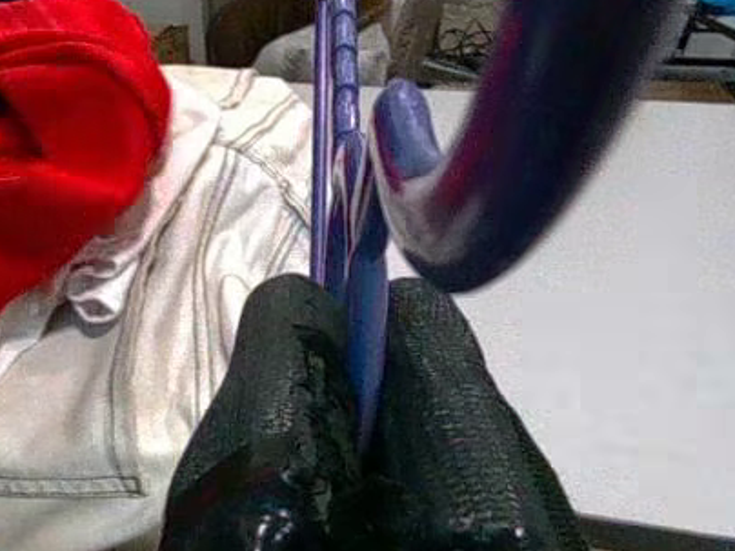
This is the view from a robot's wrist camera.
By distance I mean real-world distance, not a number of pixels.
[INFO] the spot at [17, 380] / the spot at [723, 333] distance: 37 cm
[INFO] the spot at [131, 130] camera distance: 34 cm
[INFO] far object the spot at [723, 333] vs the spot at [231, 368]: The spot at [723, 333]
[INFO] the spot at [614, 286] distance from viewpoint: 47 cm
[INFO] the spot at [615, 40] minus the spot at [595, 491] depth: -26 cm
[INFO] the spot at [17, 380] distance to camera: 33 cm
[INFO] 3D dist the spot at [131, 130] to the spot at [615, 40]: 33 cm
